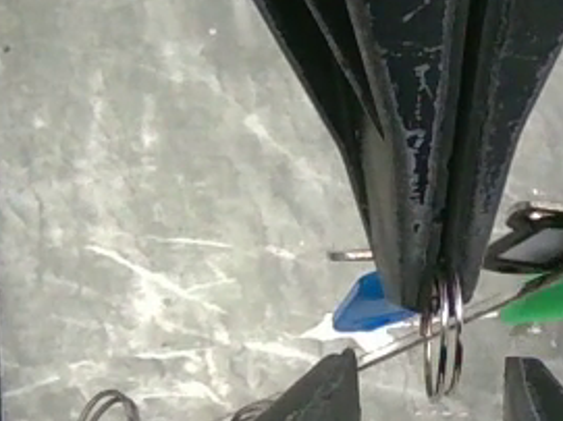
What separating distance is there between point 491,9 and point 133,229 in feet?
0.801

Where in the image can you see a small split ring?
(443, 332)

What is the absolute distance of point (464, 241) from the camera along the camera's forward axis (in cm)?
14.1

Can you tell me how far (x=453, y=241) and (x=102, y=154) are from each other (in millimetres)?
228

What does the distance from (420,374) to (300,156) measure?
9.6 centimetres

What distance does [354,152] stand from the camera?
0.512 ft

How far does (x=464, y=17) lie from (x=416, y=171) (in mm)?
26

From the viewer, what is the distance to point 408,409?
0.330 m

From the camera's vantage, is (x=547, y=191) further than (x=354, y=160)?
Yes

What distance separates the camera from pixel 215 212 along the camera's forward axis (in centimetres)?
34.7

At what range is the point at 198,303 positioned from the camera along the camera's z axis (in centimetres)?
33.5

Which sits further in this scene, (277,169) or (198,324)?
(277,169)

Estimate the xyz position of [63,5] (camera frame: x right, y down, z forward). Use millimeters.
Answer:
(-79, -77, 367)

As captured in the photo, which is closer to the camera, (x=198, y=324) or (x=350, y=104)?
(x=350, y=104)

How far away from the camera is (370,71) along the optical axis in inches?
4.63

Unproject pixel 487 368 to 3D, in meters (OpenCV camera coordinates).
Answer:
(0.079, 0.061, 0.338)

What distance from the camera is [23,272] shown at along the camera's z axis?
1.091 ft

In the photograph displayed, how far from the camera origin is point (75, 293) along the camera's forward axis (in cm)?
33.2
